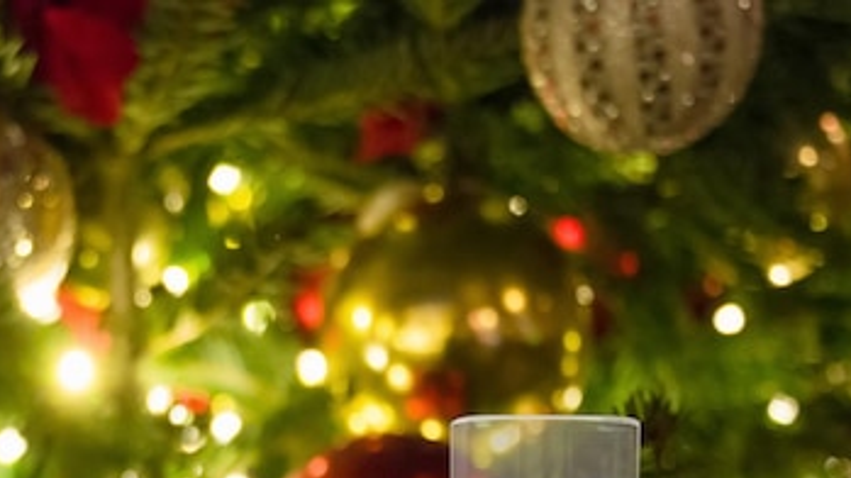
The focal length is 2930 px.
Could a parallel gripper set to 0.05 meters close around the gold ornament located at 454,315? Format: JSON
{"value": false}
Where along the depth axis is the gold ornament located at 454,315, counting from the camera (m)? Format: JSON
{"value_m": 1.33}
